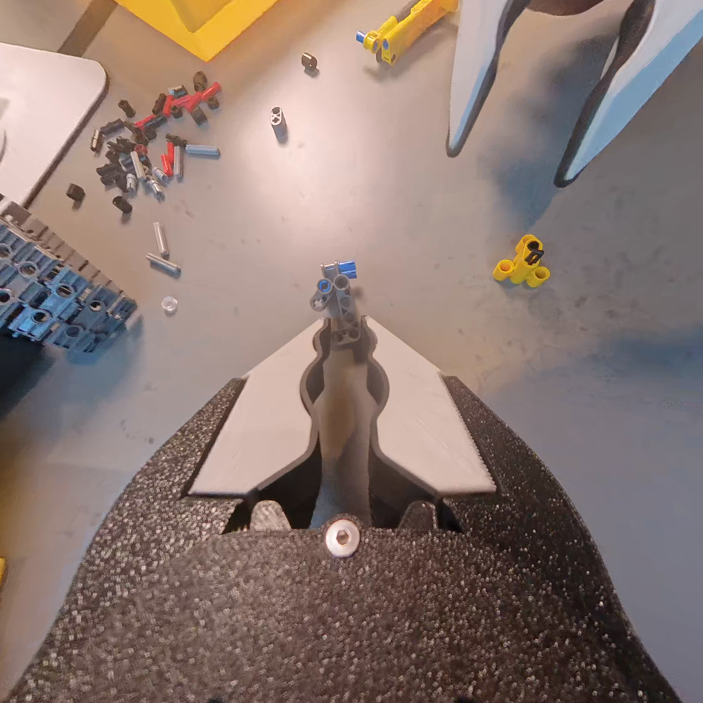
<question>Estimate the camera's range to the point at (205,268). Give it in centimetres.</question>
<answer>Measured from the camera, the point at (205,268) is 17.8 centimetres away.</answer>
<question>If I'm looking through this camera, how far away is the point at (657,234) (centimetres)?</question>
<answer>The camera sees the point at (657,234) at a depth of 14.6 centimetres.</answer>
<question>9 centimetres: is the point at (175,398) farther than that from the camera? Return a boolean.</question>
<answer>True</answer>
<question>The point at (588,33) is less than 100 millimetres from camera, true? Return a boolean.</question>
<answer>False</answer>
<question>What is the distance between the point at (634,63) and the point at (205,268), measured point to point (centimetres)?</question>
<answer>Measured point to point, the point at (634,63) and the point at (205,268) are 19.9 centimetres apart.</answer>
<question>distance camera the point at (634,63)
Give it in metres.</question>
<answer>Along the camera's viewing axis, the point at (634,63) is 0.090 metres out.</answer>
